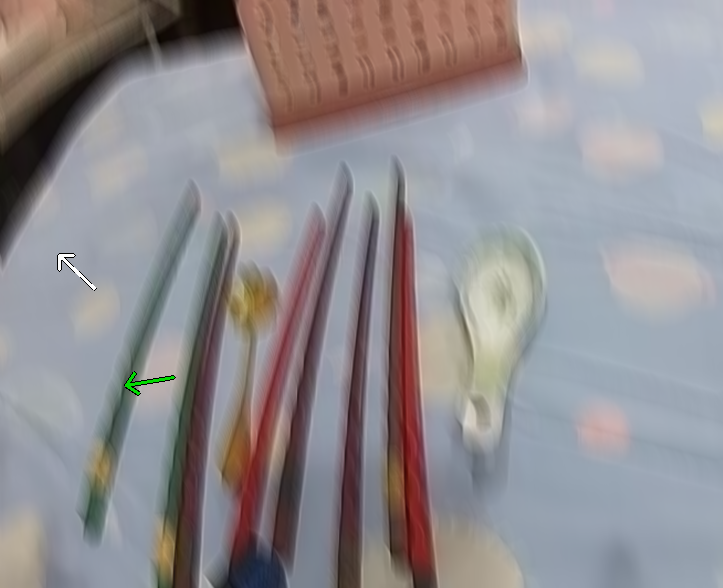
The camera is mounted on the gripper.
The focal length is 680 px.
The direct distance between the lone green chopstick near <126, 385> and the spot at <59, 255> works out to 0.173 m.
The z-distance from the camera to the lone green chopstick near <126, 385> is 0.335 m.
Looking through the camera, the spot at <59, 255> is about 0.458 m away.
